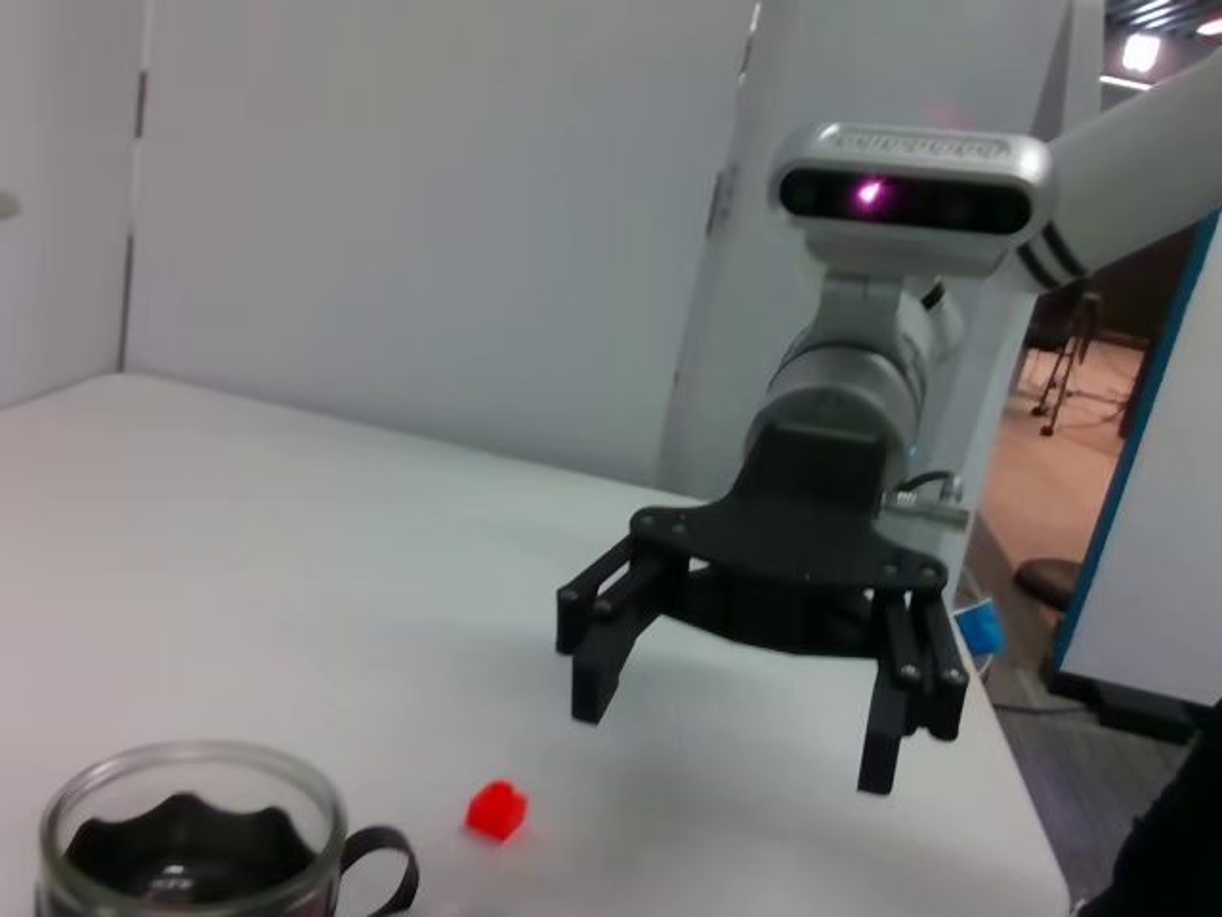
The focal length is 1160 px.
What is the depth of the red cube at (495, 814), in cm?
38.0
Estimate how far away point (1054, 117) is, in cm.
79.3
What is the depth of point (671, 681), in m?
0.542
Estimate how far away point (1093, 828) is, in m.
1.828
